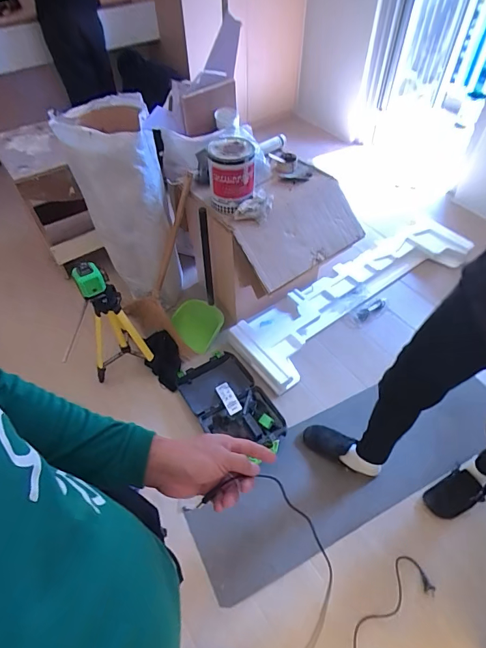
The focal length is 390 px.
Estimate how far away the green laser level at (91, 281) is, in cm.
128.6
